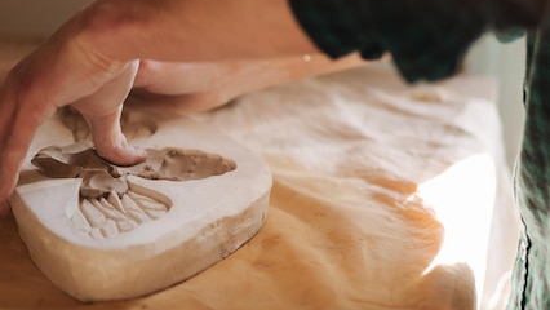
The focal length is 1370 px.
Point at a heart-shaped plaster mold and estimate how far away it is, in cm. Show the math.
Pixel: (137, 206)
Endpoints: (18, 221), (269, 187)
Apparent size = √((269 - 18)² + (221 - 187)²) = 253 px
True size ≈ 17.2 cm
Depth = focal length × true size / apparent size = 1370 × 17.2 / 253 = 93.1 cm
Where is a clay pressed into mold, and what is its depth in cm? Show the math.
Pixel: (116, 186)
Endpoints: (34, 165), (235, 165)
Apparent size = 235 - 34 = 201 px
True size ≈ 14.2 cm
Depth = focal length × true size / apparent size = 1370 × 14.2 / 201 = 96.8 cm
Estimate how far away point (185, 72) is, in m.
1.085
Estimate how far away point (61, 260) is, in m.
0.883
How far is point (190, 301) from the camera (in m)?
0.893
